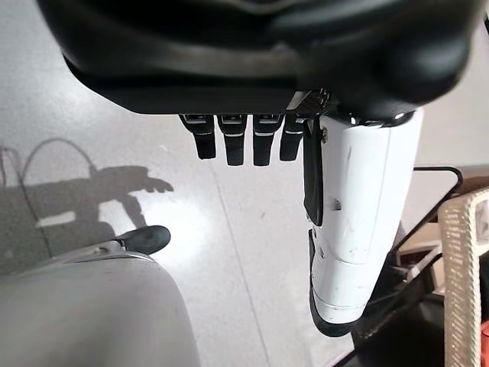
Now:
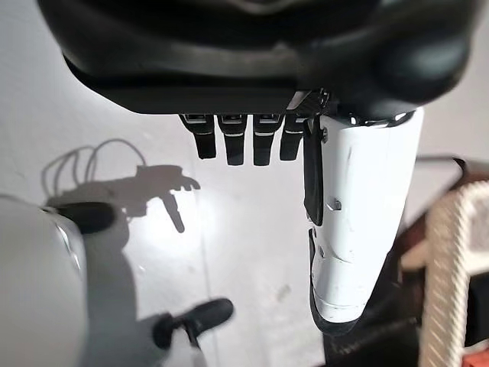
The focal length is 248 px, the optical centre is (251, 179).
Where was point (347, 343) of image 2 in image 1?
[369, 329]
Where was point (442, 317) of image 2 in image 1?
[460, 301]
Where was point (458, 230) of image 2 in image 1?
[470, 227]
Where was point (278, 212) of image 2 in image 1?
[302, 223]
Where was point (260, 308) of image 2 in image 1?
[296, 312]
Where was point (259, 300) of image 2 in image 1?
[294, 305]
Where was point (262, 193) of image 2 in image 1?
[287, 207]
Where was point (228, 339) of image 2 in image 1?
[272, 344]
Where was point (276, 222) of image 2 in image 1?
[301, 232]
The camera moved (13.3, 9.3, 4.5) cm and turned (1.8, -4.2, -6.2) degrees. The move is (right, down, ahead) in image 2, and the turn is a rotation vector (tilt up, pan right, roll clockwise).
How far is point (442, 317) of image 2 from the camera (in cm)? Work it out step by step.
Match in image 1: (460, 301)
Lens distortion: small
Corrected for the turn = (460, 301) rotated by (-1.8, 4.2, 6.2) degrees = (481, 344)
Parallax in x = 481 − 442 = 39 px
Pixels from centre = 481 − 251 = 230 px
Depth = (focal length × move right − pixels from centre × move ahead) / parallax = (248 × 13.3 − 230 × 4.5) / 39 = (3298.4 − 1035) / 39 = 2263.4 / 39 = 58.0 cm
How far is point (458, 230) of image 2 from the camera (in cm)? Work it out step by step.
Match in image 1: (470, 227)
Lens distortion: small
Corrected for the turn = (470, 227) rotated by (-1.8, 4.2, 6.2) degrees = (499, 265)
Parallax in x = 499 − 458 = 41 px
Pixels from centre = 499 − 251 = 248 px
Depth = (focal length × move right − pixels from centre × move ahead) / parallax = (248 × 13.3 − 248 × 4.5) / 41 = (3298.4 − 1116) / 41 = 2182.4 / 41 = 53.2 cm
